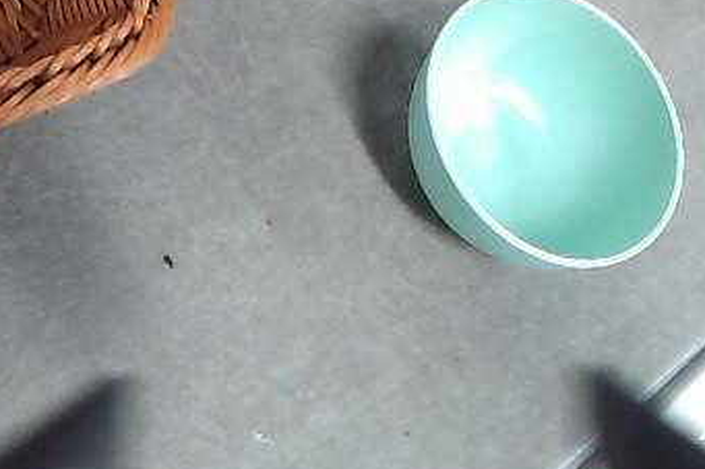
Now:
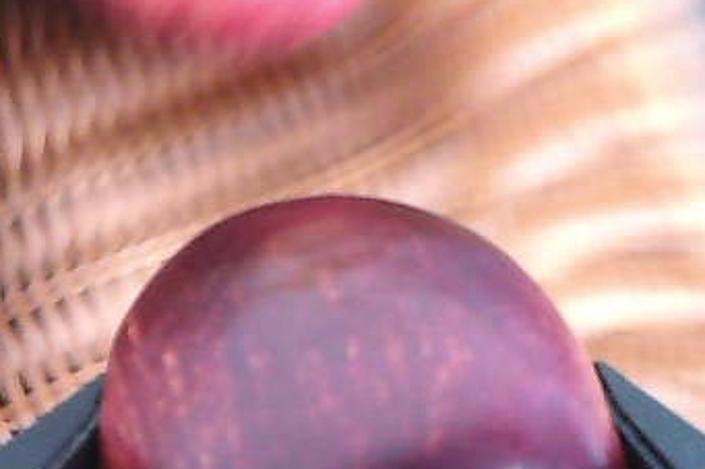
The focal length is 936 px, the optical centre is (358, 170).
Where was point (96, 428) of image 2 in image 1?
on the gripper
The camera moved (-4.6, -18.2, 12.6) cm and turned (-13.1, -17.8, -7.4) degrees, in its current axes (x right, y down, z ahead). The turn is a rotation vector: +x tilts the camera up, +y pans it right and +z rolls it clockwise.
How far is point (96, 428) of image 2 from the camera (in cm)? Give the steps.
Match in image 1: it moves with the camera, so can't triangulate
Depth: about 10.5 cm
